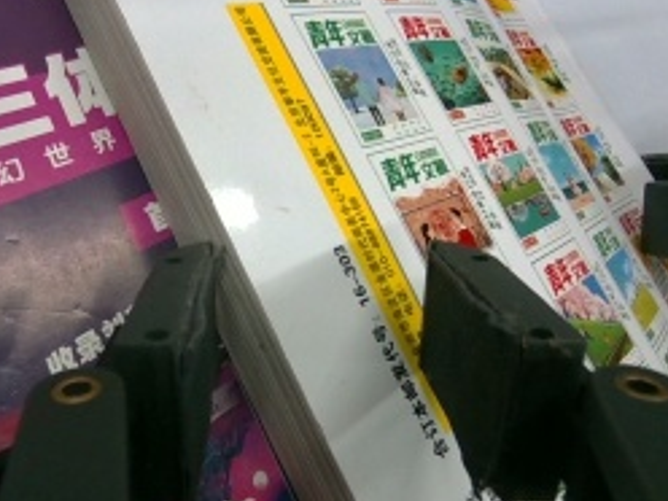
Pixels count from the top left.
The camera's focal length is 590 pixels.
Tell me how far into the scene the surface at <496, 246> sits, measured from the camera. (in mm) About 143 mm
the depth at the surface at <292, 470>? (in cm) About 10.6 cm
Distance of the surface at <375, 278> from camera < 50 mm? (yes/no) No
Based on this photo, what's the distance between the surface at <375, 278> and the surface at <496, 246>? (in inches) About 2.0 in
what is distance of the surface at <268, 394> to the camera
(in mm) About 92 mm
